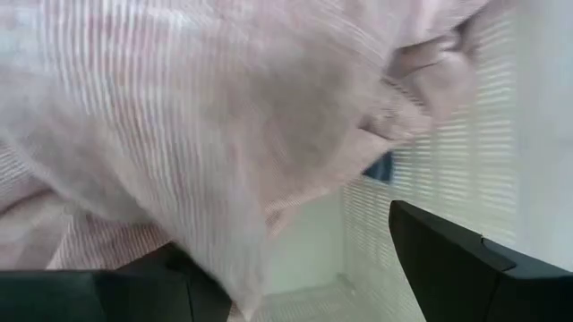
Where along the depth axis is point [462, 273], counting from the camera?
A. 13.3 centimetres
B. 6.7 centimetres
B
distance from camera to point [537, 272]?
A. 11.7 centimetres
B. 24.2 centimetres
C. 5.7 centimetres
C
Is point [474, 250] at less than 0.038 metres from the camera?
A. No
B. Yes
A
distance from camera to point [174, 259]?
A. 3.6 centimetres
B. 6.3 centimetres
B
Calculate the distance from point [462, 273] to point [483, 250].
0.7 centimetres.
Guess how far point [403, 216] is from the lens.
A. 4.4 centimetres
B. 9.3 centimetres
B
